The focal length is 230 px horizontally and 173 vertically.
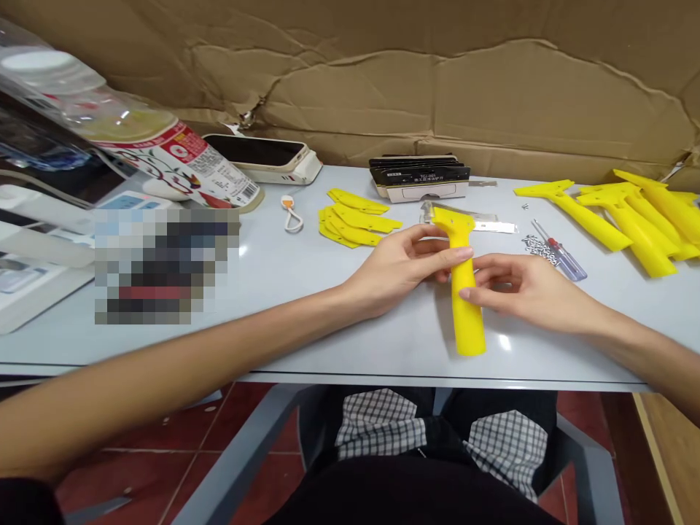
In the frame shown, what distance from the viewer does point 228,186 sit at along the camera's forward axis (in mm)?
370

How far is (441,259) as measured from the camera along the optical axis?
191 millimetres

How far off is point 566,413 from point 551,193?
45.48 inches

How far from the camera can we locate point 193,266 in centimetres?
38.9

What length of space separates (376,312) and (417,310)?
5.2 cm

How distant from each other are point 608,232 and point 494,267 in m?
0.194

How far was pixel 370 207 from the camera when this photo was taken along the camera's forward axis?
1.150 feet

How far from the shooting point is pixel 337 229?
341mm

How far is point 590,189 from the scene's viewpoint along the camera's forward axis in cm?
23.7

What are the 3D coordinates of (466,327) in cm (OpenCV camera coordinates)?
(10.0, 8.1, 19.6)

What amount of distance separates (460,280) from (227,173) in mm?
324

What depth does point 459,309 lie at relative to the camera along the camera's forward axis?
7.92 inches

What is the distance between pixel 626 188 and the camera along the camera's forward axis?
215 mm

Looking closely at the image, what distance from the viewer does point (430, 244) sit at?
0.250 m

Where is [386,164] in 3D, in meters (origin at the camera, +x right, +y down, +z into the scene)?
(0.041, -0.160, 0.297)

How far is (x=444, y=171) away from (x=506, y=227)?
0.417ft

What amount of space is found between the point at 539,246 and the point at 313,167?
363 millimetres

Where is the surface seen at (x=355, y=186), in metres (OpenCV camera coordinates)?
(0.008, -0.154, 0.385)
